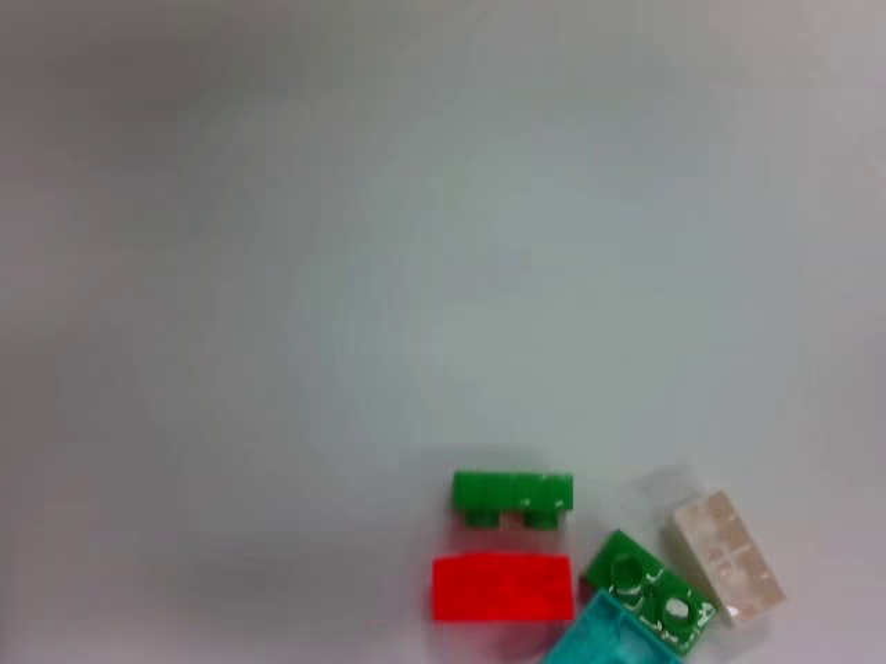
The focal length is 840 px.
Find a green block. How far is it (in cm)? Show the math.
Location: (512, 500)
Endpoints: (450, 499), (572, 502)
Apparent span = sqrt((572 - 450)^2 + (502 - 499)^2) = 122 px
Physical span ≈ 3.1 cm
Distance = focal length * physical span / apparent span = 840 * 3.1 / 122 = 21.3 cm
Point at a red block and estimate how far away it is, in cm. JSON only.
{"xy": [501, 588], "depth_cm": 21.0}
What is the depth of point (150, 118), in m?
0.27
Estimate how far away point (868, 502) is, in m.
0.23
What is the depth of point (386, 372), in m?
0.25
